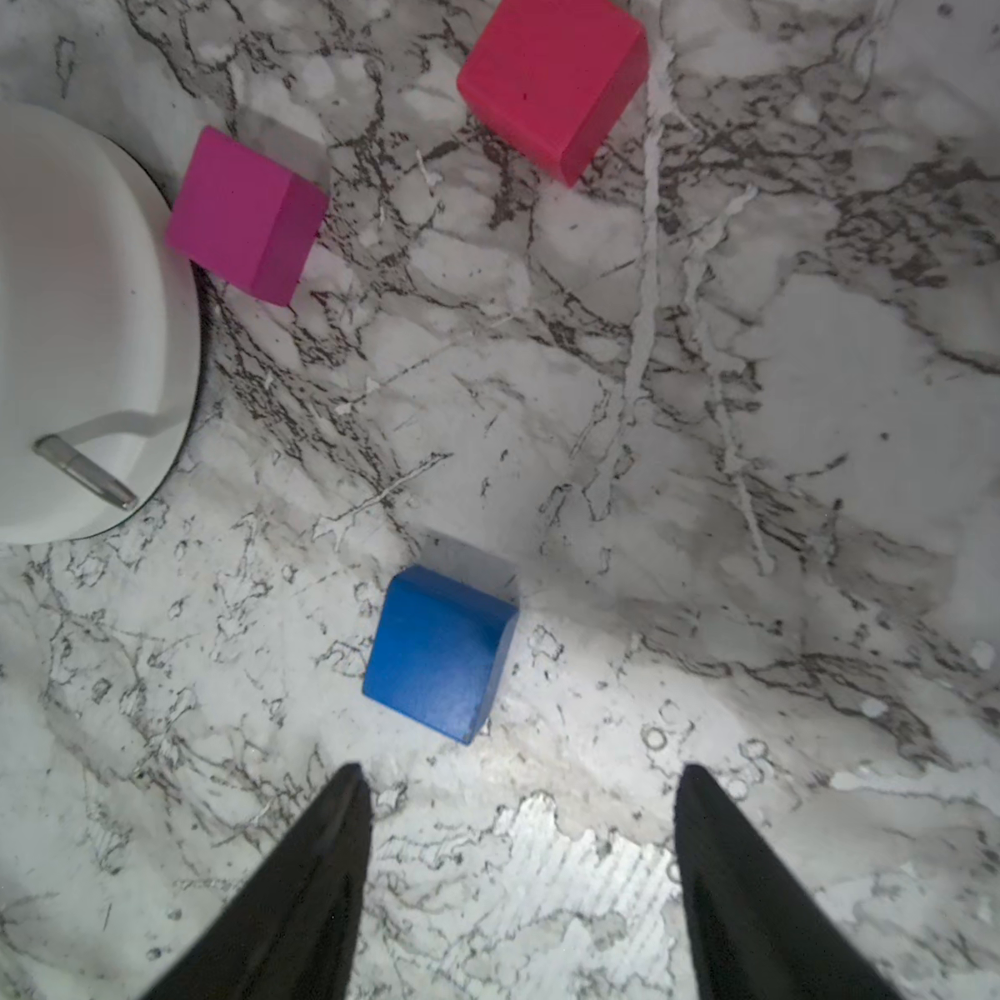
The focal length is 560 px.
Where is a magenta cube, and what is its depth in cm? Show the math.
Location: (242, 214)
Opposite edges: (217, 275), (274, 161)
Size in pixels = sqrt((274 - 217)^2 + (275 - 161)^2) = 127 px
True size: about 3.0 cm
Distance from the camera = focal length * true size / size in pixels = 560 * 3.0 / 127 = 13.2 cm
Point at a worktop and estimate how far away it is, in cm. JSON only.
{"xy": [875, 518], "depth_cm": 12.0}
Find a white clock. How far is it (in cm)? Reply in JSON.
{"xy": [8, 302], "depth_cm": 11.7}
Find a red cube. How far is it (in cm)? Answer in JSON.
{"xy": [550, 77], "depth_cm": 11.8}
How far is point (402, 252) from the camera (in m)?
0.144
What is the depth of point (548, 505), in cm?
13.8
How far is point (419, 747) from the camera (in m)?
0.150
